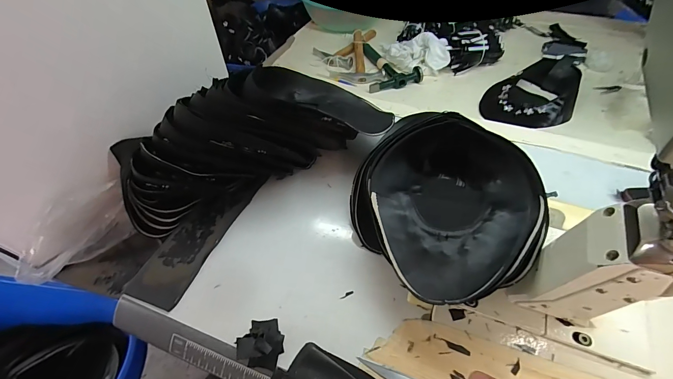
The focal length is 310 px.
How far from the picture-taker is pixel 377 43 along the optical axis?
934mm

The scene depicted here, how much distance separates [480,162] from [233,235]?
35.1 cm

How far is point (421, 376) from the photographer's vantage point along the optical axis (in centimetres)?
31.4

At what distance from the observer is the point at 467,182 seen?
0.42 meters

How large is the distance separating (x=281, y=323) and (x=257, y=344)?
3.5 cm

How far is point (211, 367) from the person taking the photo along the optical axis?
1.123 feet

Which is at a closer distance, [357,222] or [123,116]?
[357,222]

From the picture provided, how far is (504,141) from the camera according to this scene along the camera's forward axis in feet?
1.28

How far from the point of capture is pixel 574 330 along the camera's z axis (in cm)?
32.1

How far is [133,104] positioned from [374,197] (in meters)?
0.55

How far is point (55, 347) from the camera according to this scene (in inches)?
19.06

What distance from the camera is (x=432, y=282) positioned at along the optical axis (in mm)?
328

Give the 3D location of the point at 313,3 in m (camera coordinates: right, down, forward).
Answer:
(-0.071, -0.568, 0.941)

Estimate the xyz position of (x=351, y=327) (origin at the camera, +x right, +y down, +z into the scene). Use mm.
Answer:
(17, 156, 349)

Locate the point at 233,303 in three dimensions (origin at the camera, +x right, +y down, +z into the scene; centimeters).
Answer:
(-12.3, 13.6, 36.6)

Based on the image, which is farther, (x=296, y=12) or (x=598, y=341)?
(x=296, y=12)

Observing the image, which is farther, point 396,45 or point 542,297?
point 396,45

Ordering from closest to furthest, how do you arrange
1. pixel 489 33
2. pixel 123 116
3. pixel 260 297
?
pixel 260 297 < pixel 123 116 < pixel 489 33

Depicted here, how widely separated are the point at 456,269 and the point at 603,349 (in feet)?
0.53

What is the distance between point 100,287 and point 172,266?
0.15 meters

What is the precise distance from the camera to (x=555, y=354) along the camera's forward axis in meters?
0.32

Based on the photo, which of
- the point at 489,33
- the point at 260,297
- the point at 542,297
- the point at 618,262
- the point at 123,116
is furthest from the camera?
the point at 489,33

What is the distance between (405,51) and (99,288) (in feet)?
2.60
